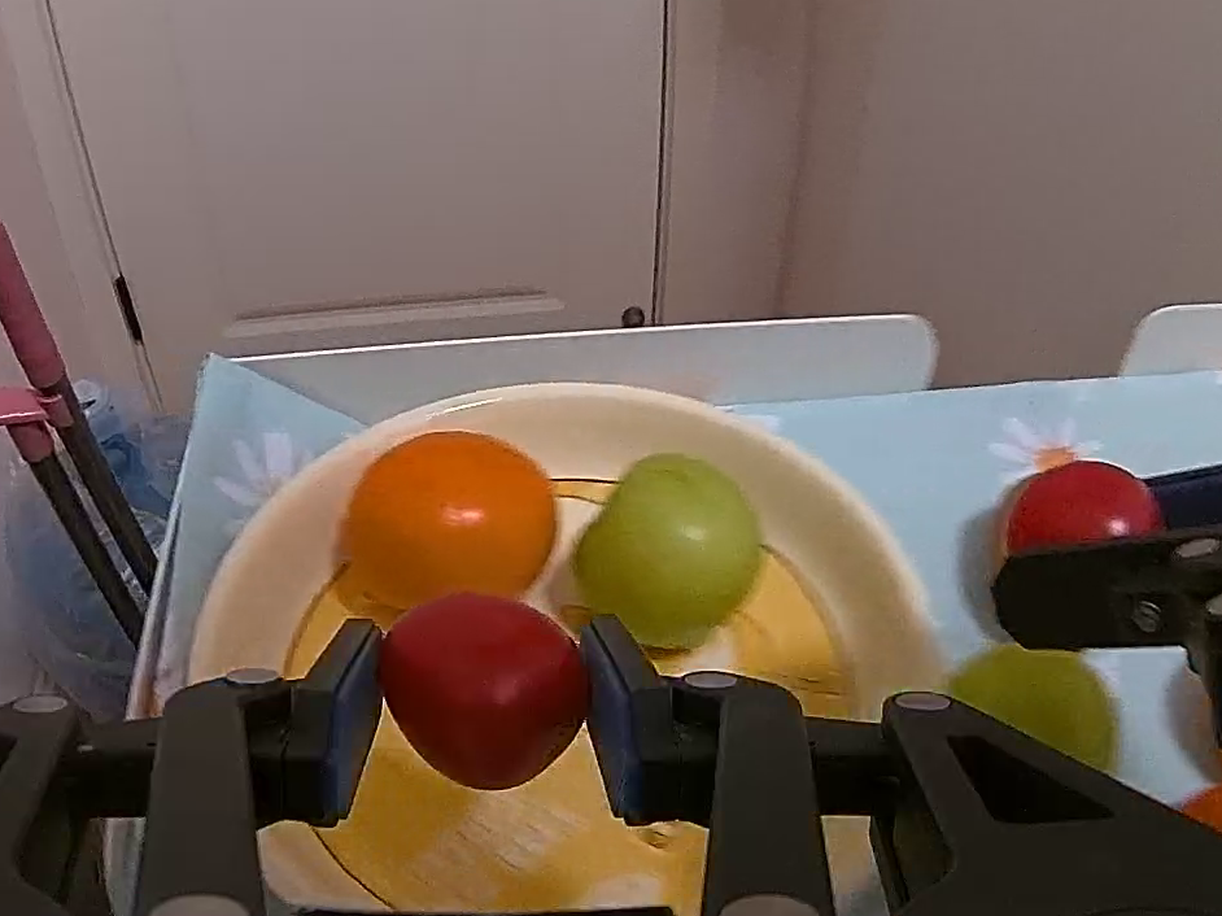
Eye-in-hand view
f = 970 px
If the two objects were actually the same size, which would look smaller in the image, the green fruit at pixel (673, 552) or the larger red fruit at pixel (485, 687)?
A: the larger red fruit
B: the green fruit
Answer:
B: the green fruit
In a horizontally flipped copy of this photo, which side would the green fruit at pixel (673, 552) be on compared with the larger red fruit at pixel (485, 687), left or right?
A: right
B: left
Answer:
B: left
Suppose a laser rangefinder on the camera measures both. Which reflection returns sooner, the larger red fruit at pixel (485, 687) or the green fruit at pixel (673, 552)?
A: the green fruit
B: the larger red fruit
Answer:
B: the larger red fruit
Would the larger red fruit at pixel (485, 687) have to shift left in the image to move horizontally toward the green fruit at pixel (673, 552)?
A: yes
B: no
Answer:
B: no
